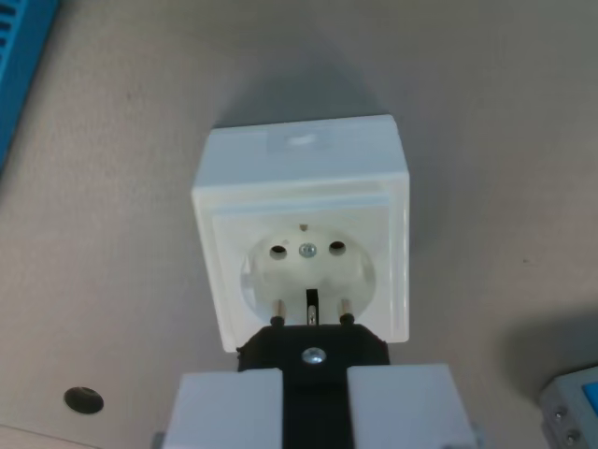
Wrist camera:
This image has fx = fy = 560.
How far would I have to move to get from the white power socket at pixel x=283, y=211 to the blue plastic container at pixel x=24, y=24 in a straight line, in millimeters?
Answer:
approximately 88 mm
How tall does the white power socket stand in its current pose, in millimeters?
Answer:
approximately 50 mm
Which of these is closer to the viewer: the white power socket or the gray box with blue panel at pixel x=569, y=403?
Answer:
the white power socket
